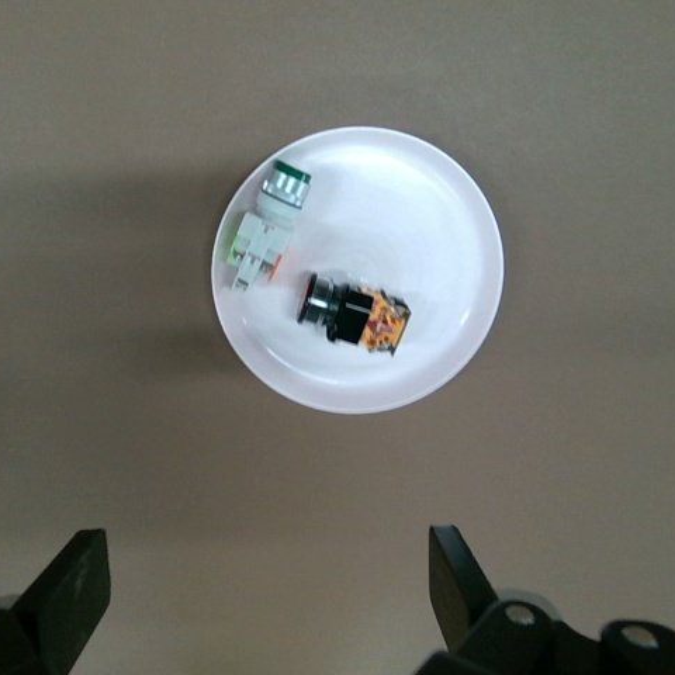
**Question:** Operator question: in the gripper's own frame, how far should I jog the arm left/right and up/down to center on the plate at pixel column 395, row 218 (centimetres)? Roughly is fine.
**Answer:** Right: 7 centimetres / up: 11 centimetres

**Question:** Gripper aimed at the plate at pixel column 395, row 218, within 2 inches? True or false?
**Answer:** False

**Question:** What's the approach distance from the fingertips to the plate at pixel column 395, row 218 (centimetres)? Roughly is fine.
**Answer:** Around 20 centimetres

